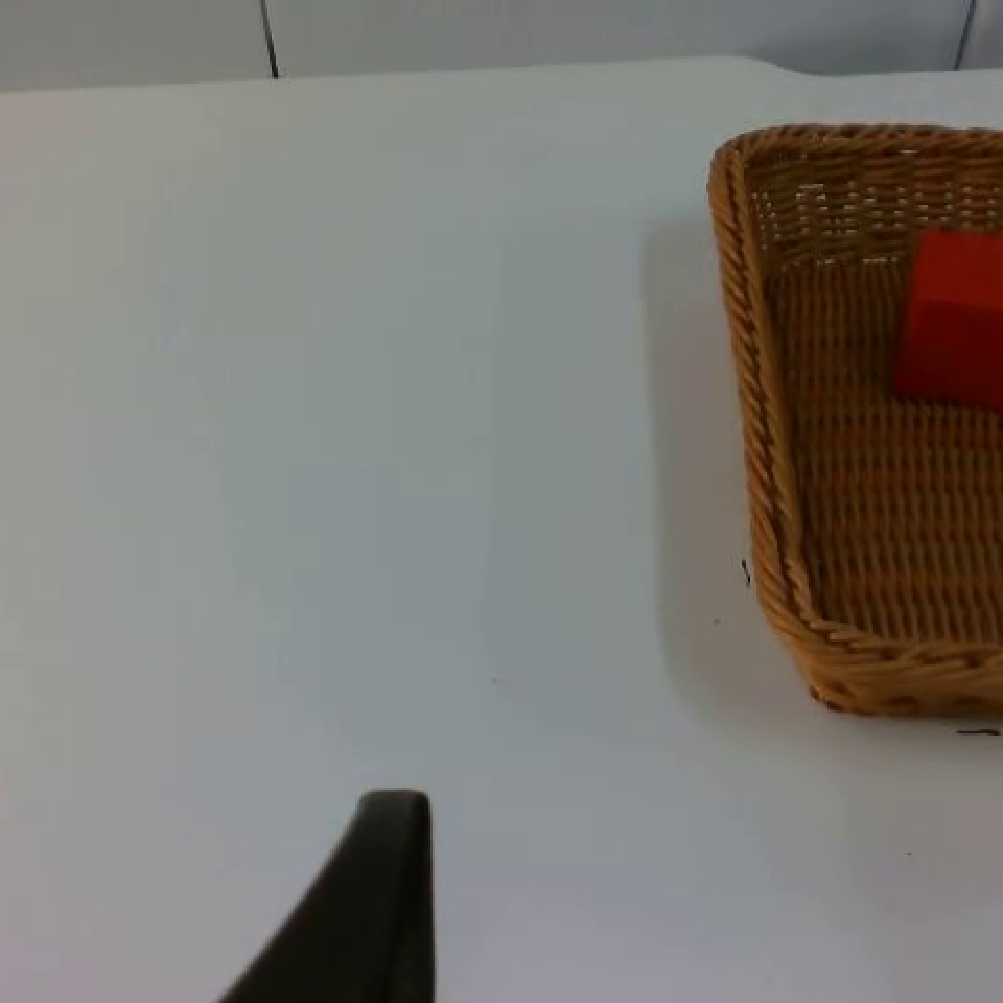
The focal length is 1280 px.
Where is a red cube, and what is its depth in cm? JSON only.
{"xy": [983, 287], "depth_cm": 49.9}
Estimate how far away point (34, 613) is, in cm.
50.0
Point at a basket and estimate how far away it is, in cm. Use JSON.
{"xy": [941, 548], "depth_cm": 48.6}
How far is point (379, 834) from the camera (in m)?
0.136
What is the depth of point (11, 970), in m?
0.408
